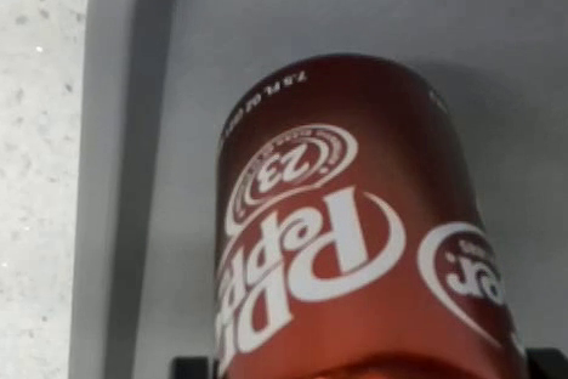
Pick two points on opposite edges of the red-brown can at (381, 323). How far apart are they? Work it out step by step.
Real size ≈ 5.1 cm
Endpoints: (216, 359), (504, 297)
Size in the image = √((504 − 216)² + (359 − 297)²) = 295 px
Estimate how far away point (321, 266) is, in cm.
15.0
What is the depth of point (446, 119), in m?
0.193
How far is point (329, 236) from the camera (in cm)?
15.5
